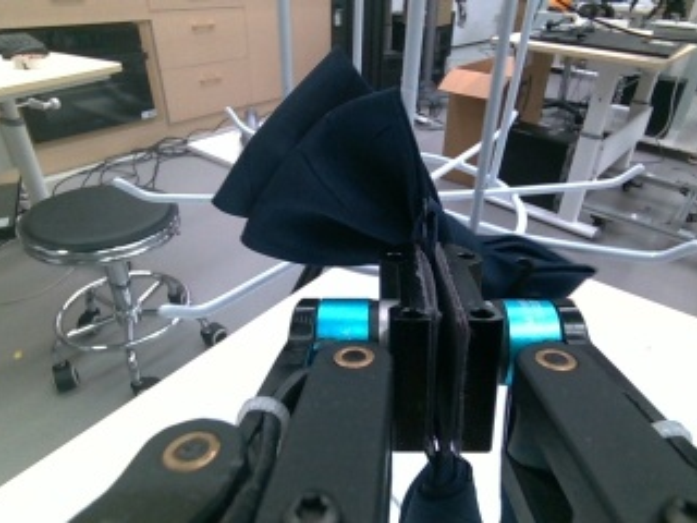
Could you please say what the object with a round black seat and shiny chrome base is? It is a stool on wheels.
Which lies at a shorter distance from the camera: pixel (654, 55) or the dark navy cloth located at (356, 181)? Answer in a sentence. In this photo, of pixel (654, 55) and the dark navy cloth located at (356, 181), the one closer to the camera is the dark navy cloth located at (356, 181).
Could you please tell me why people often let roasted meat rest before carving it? Resting helps the meat keep more of its juices when it is cut.
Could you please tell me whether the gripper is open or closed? The gripper is closed, with its jaws pinched together.
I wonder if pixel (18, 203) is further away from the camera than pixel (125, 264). Yes.
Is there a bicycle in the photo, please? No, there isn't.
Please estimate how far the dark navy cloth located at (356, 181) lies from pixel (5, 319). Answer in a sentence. The estimated distance from pixel (5, 319) to the dark navy cloth located at (356, 181) is 5.4 ft.
